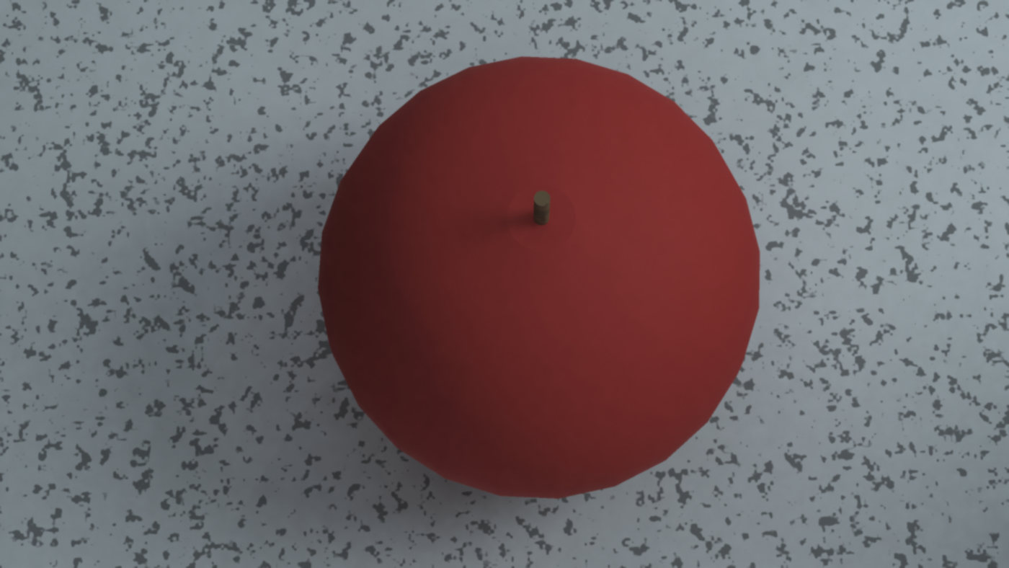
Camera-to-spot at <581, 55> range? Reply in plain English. Close to 43.2 cm.
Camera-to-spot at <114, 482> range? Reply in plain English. Close to 41.0 cm.
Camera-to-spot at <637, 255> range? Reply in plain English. Close to 35.0 cm.
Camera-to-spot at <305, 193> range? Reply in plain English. Close to 42.5 cm.
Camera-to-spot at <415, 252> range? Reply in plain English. Close to 35.3 cm.
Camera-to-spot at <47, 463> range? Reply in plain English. Close to 41.1 cm.
